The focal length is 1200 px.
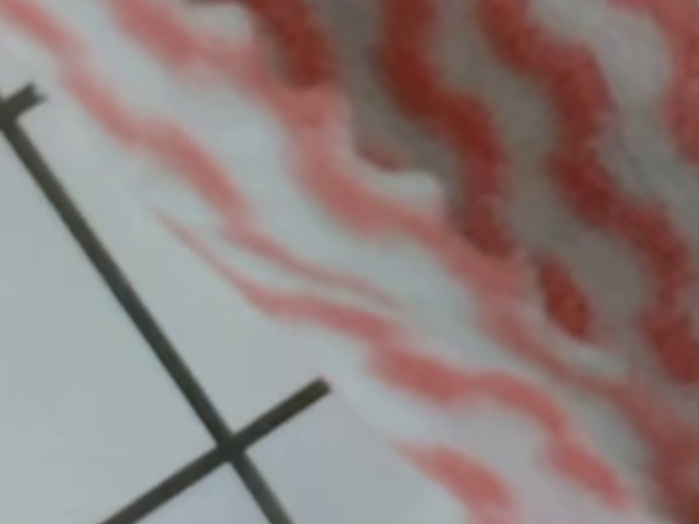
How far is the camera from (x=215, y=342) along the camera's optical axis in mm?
167

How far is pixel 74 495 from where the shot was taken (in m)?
0.165

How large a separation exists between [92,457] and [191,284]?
2.8 centimetres

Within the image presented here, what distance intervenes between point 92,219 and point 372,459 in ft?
0.173

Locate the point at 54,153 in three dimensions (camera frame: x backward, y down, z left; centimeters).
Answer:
(-16.0, -1.4, 3.9)

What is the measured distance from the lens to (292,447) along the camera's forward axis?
0.171 m

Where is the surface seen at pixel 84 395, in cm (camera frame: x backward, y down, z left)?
(-16.4, 1.8, 3.6)

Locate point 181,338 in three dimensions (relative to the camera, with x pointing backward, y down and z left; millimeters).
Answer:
(-166, 11, 23)

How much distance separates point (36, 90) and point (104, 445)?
0.160ft

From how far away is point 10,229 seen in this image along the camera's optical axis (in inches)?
6.27

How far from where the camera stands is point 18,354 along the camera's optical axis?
16.1 centimetres

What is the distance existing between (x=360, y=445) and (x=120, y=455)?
0.113 feet

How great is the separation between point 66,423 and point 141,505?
0.052ft

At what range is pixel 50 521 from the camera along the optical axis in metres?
0.165

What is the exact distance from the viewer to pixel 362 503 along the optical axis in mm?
174

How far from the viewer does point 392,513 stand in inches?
6.91

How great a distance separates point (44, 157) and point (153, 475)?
0.046 metres

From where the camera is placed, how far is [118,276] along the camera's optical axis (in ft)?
0.536
